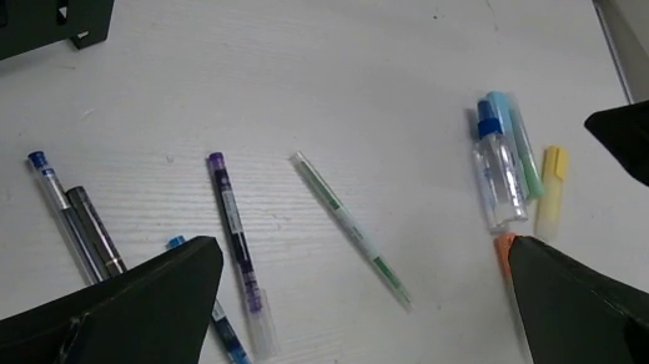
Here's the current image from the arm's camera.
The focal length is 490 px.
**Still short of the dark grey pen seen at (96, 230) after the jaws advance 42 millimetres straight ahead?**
Yes

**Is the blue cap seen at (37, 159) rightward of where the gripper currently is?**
No

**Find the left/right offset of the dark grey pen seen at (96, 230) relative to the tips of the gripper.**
15.9 centimetres to the left or so.

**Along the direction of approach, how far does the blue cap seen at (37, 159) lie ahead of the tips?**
10.6 centimetres along the approach axis.

